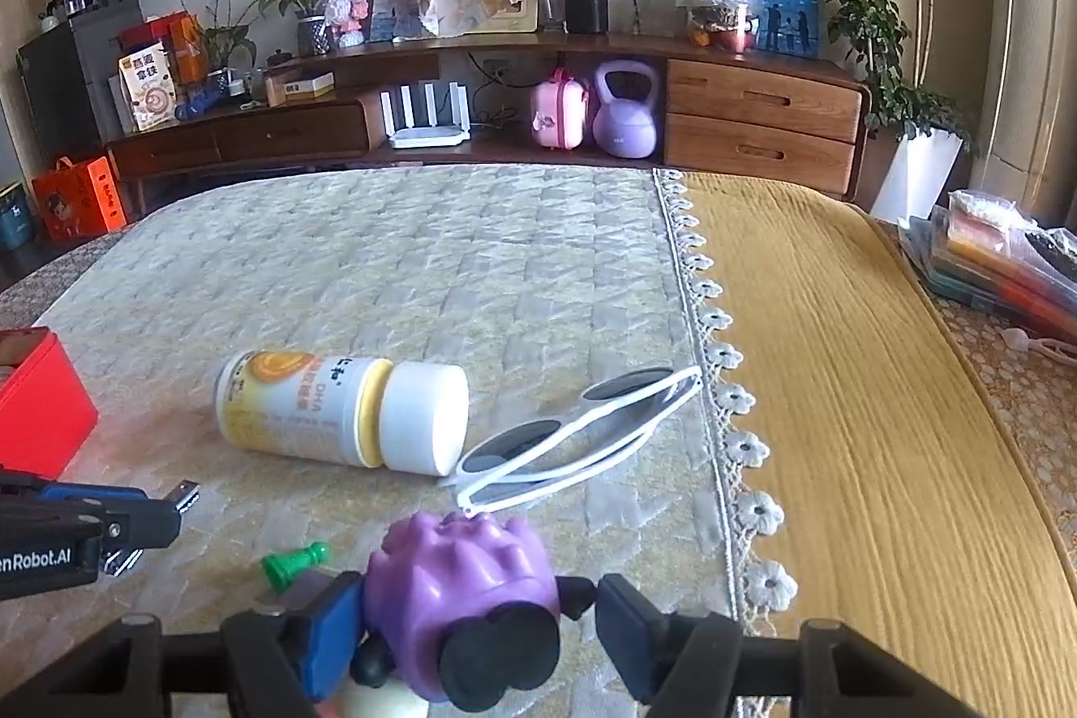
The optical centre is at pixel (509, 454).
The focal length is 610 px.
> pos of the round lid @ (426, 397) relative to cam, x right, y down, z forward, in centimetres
(-2.1, -1.7, 22.2)
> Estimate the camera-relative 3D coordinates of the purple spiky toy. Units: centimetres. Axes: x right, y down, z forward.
(-0.5, 3.4, 12.6)
